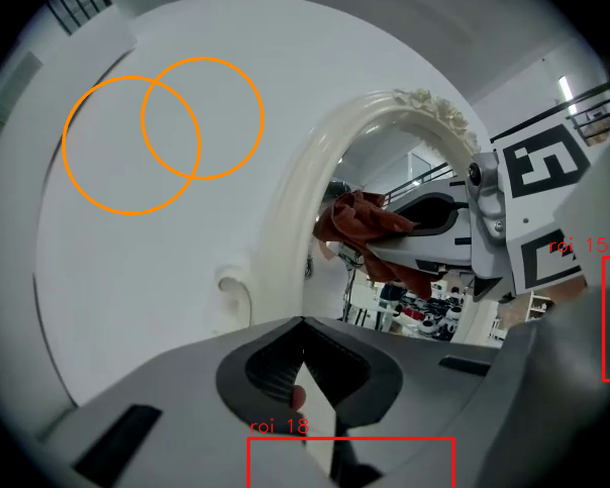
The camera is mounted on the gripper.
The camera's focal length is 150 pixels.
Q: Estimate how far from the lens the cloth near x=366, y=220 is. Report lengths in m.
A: 0.125 m
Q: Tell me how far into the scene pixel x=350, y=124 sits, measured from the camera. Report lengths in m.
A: 0.154 m
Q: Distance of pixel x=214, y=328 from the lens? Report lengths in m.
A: 0.137 m
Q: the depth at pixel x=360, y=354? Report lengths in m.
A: 0.062 m
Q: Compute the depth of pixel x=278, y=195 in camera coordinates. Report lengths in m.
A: 0.143 m
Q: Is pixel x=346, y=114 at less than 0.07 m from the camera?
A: no
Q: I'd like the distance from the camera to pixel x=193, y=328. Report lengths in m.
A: 0.134 m
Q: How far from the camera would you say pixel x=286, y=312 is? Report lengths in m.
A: 0.142 m
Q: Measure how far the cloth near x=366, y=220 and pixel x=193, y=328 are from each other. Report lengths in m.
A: 0.211 m
